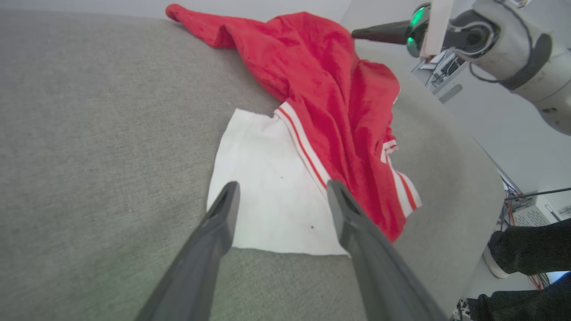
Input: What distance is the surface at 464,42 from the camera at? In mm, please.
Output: Its depth is about 264 mm.
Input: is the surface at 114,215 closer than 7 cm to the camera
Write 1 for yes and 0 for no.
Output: 0
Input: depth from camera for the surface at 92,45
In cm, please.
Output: About 21.4 cm from the camera.
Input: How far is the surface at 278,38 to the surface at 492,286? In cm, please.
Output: 102.0 cm or so.
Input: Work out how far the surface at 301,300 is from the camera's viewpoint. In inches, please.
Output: The depth is 6.3 in.
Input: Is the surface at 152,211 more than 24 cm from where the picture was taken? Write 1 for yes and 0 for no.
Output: 0
